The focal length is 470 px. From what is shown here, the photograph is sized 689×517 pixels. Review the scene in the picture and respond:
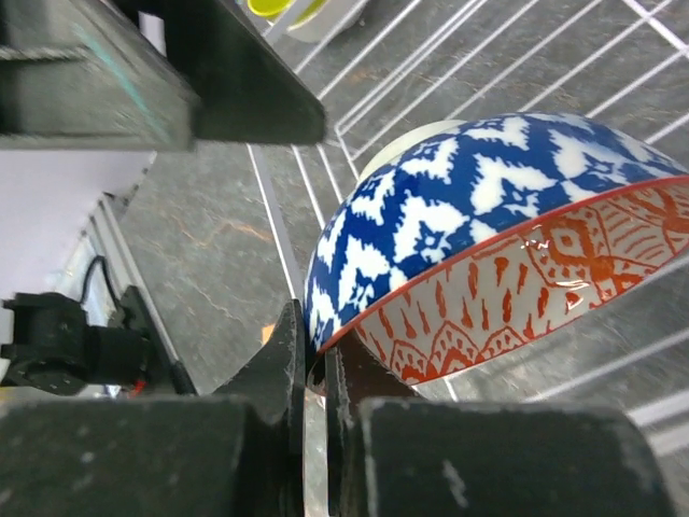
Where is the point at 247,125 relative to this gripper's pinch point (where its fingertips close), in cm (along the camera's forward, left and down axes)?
(2.4, 2.8, -6.7)

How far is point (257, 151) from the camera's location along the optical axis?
48.3cm

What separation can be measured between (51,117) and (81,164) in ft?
2.069

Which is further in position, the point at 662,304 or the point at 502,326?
the point at 662,304

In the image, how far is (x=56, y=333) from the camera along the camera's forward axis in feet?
1.370

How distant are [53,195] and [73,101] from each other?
0.657 meters

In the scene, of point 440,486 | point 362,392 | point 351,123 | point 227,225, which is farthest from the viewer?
point 227,225

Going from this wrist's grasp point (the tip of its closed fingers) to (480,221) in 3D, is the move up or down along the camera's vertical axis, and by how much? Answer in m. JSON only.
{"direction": "up", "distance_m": 0.024}

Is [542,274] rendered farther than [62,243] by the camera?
No

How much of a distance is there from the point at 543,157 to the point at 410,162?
0.091 feet

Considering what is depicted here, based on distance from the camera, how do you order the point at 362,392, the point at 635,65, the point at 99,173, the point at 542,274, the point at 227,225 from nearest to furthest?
the point at 362,392
the point at 542,274
the point at 635,65
the point at 227,225
the point at 99,173

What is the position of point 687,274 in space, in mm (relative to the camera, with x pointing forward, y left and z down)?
(238, -171, 8)

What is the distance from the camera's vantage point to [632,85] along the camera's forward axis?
0.899ft

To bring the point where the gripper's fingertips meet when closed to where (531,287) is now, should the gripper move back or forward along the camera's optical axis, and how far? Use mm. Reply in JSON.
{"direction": "forward", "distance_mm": 31}

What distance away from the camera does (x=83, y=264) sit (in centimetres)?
68.8

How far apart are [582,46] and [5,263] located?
0.785m

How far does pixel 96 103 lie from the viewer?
0.380 feet

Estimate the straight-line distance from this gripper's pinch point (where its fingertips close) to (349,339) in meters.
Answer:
0.043

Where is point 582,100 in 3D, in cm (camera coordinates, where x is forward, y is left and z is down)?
(28.9, -14.5, -9.6)

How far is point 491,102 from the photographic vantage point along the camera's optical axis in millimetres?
328

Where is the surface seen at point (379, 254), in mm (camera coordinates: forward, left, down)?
(97, -7, -1)

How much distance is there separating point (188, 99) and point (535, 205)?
3.11 inches

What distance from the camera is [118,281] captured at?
604 millimetres

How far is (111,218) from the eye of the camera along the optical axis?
667mm

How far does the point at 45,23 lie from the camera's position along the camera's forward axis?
0.116 m

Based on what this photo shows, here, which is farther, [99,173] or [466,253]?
[99,173]

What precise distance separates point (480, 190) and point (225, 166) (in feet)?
1.509
